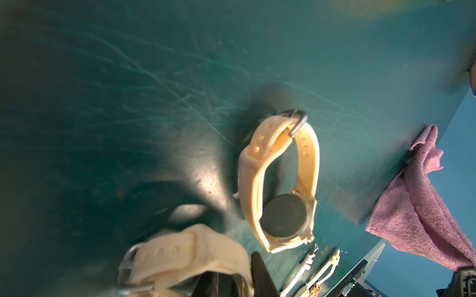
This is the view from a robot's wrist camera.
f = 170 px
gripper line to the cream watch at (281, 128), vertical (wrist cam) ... Up: 6.7 centimeters
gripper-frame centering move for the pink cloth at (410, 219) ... Right: 26.4 centimeters, then down: 9.6 centimeters
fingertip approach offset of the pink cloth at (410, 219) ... 12.4 centimeters
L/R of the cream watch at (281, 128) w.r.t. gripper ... Right
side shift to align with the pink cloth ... Right: 26.4 centimeters
